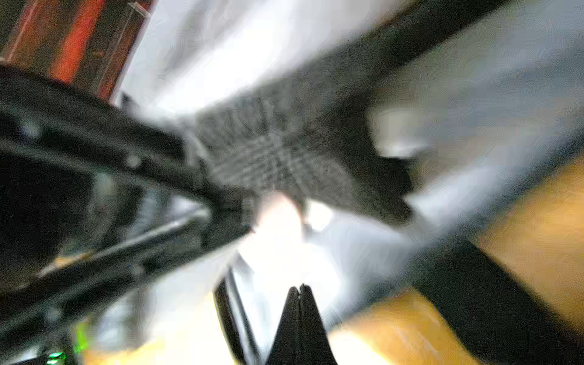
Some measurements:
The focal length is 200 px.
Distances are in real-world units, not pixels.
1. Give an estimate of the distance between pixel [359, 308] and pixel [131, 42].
0.688 m.
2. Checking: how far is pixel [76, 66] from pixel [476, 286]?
0.713 m.
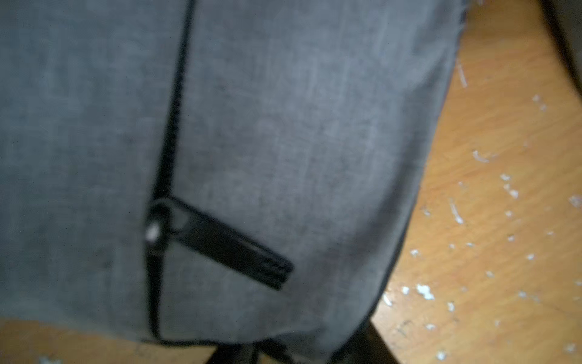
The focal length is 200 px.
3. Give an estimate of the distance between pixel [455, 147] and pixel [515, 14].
0.110 m.
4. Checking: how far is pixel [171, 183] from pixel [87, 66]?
0.043 m.
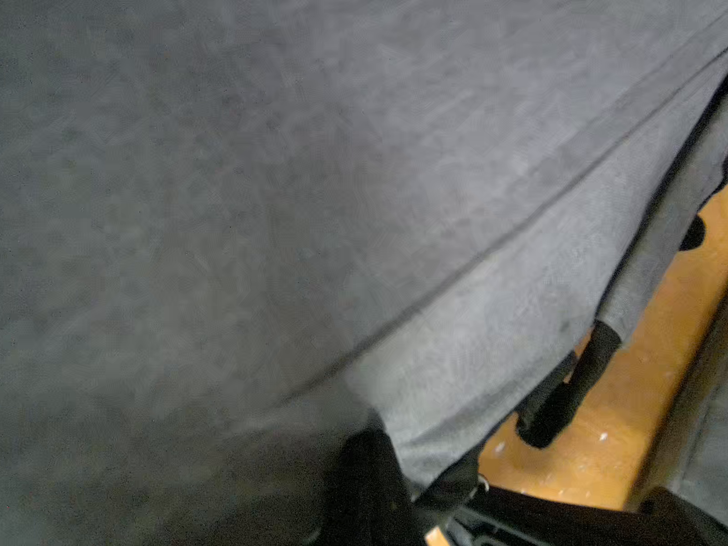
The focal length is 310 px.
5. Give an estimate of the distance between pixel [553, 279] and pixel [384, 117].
0.079 m.
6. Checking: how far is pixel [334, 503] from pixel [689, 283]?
0.286 m.
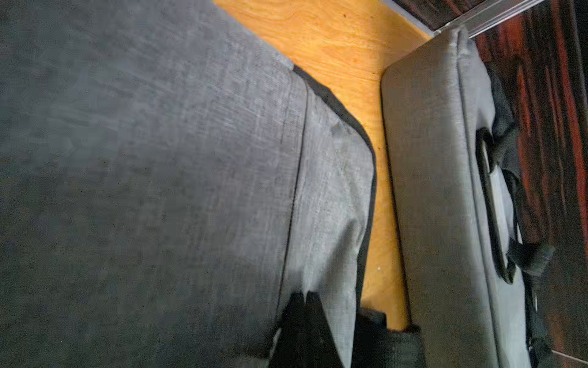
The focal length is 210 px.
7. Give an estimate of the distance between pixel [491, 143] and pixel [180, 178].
0.227 m.
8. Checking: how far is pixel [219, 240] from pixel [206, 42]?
0.073 m.
